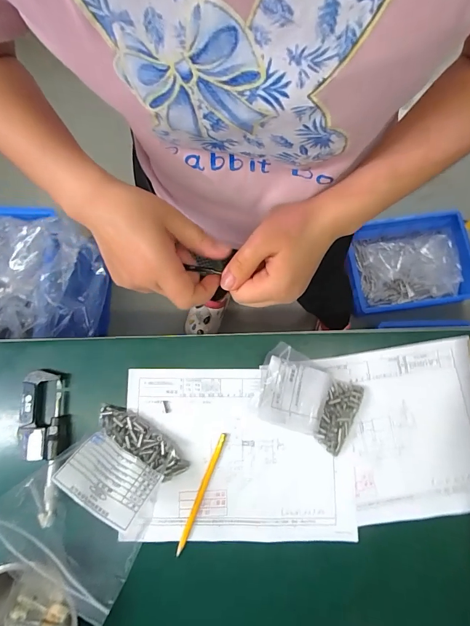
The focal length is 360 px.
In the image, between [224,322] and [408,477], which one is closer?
[408,477]

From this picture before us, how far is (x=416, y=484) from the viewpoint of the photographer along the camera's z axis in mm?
458

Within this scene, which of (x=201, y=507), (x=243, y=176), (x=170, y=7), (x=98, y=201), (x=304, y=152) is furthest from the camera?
(x=201, y=507)

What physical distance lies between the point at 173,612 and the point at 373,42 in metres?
0.610

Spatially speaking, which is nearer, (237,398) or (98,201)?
(98,201)

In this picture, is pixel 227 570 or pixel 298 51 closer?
pixel 298 51

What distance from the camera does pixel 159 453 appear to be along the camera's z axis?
45.5 cm

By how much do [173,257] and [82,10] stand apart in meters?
0.148

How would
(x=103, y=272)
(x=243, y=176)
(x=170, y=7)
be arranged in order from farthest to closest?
(x=103, y=272) > (x=243, y=176) > (x=170, y=7)

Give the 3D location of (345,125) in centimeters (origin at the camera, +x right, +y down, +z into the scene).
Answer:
(6.7, -11.4, 21.3)

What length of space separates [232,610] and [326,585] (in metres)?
0.127

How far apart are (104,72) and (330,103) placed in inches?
5.06

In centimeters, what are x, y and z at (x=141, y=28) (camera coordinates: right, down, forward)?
(-4.7, -14.5, 18.2)

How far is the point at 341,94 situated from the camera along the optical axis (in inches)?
7.47

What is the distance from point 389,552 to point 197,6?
610mm

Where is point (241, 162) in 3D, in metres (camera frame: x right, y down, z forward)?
(0.007, -0.130, 0.305)

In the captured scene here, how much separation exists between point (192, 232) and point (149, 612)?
1.577 ft

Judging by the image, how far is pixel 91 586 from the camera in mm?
336

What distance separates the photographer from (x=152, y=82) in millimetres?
202

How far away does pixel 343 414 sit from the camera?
1.525ft

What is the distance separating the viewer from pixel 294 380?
1.465 ft

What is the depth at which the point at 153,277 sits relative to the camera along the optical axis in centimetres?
27.4

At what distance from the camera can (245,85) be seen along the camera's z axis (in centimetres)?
19.6
